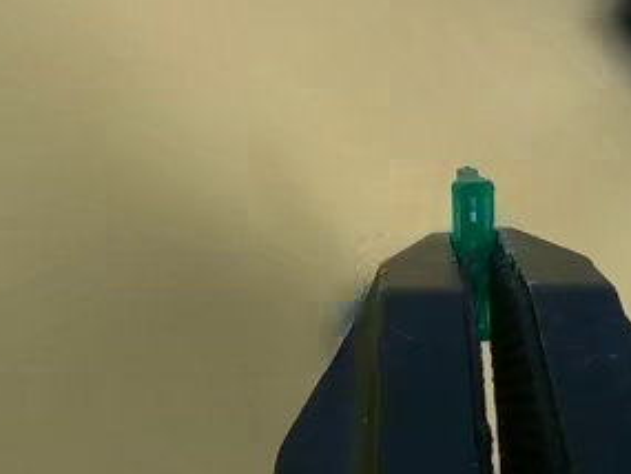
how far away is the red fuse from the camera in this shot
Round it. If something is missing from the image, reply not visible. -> not visible
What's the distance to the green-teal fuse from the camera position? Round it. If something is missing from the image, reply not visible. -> 9 cm
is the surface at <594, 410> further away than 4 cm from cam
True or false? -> True
